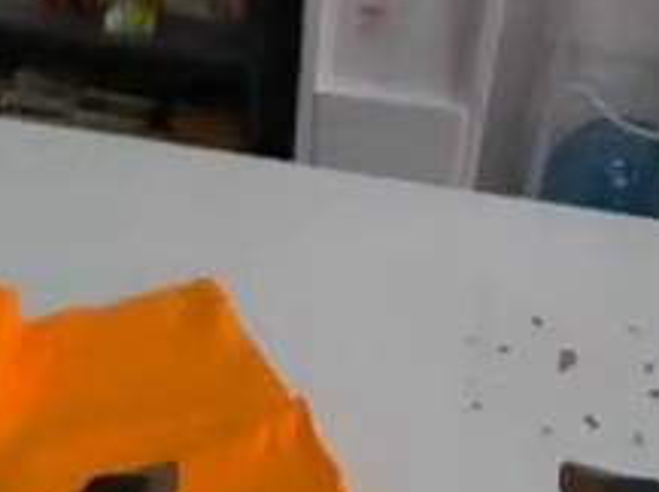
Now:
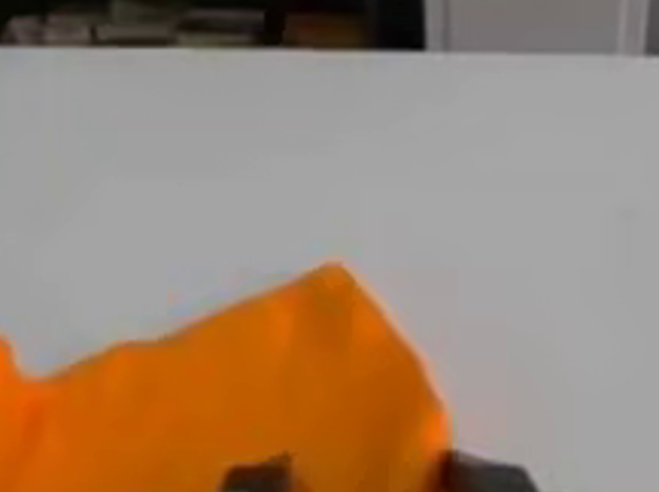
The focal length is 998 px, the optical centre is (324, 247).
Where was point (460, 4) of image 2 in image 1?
[327, 119]
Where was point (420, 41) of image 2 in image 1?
[291, 145]
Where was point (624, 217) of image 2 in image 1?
[384, 274]
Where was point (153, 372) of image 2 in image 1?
[101, 324]
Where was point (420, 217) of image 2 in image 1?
[266, 260]
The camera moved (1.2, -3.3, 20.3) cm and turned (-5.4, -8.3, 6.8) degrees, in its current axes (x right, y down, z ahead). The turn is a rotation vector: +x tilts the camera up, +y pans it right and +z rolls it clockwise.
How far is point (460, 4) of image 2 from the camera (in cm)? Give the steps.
Match in image 1: (327, 119)
Lens distortion: small
With the camera's turn undone = (327, 119) rotated by (5.4, 8.3, -6.8) degrees = (452, 12)
Disparity in x = 452 - 460 = -8 px, too small to triangulate
Depth ≈ 136.6 cm
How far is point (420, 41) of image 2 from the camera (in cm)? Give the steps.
Match in image 1: (291, 145)
Lens distortion: small
With the camera's turn undone = (291, 145) rotated by (5.4, 8.3, -6.8) degrees = (419, 44)
Disparity in y = 44 - 41 = 3 px, too small to triangulate
Depth ≈ 151.2 cm
